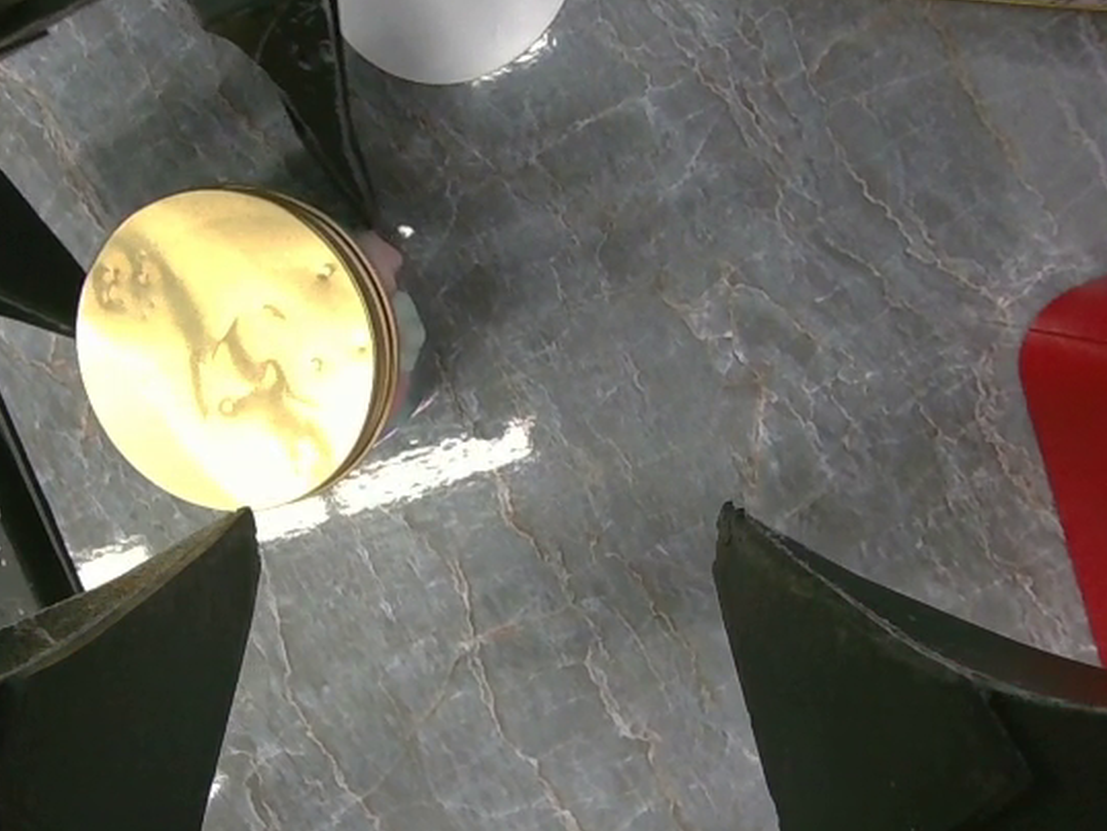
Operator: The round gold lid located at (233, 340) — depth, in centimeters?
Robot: 19.6
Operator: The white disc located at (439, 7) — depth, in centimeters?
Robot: 23.9
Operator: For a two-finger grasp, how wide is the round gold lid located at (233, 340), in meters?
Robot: 0.082
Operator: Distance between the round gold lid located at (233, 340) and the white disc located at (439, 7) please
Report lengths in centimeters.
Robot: 12.3
